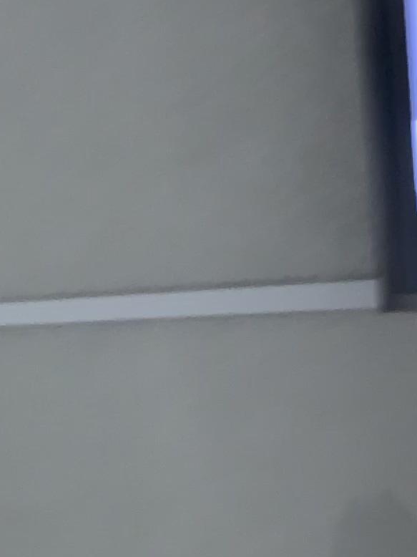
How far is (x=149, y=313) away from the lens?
4.96ft

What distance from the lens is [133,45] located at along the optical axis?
1.49 m

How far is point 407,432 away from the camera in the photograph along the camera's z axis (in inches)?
52.6

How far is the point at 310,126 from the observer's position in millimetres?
1363

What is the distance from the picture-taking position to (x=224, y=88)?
142cm

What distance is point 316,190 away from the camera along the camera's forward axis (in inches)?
53.8

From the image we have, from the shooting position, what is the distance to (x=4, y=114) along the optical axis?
1.61 meters

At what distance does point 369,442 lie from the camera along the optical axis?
137 cm
